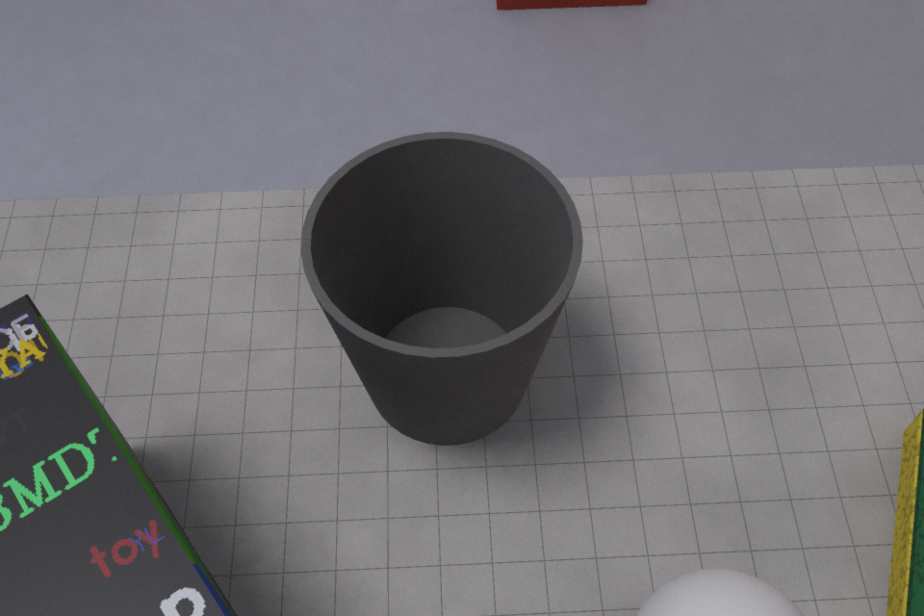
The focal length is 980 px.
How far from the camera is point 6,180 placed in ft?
4.915

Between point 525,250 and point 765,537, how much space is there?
12.9 cm

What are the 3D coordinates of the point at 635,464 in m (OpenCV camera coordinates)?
(0.062, 0.056, 0.354)

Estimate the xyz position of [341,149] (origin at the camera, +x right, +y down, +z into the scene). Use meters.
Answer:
(-0.188, -0.246, 1.528)

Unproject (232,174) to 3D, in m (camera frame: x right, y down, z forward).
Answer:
(-0.351, -0.204, 1.501)

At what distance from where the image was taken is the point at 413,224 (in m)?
0.351

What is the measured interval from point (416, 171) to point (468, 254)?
0.043m

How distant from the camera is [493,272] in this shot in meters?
0.364

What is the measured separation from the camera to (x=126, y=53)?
64.92 inches

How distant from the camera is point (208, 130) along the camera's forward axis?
155.2cm

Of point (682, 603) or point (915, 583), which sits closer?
point (682, 603)

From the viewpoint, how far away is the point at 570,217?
1.005 ft

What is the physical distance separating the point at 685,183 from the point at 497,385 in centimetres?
16.3

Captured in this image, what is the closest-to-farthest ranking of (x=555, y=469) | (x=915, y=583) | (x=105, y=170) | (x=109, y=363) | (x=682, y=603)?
(x=682, y=603), (x=915, y=583), (x=555, y=469), (x=109, y=363), (x=105, y=170)

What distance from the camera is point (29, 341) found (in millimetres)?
265

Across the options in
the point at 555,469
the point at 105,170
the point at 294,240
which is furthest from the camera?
the point at 105,170

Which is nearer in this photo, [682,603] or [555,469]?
[682,603]

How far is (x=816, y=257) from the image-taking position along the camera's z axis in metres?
0.403

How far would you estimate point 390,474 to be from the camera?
35.2 centimetres

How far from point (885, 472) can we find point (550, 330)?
0.141 meters

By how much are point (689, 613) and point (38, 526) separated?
0.172 m

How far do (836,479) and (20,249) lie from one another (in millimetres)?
333

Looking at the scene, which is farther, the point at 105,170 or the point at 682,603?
the point at 105,170
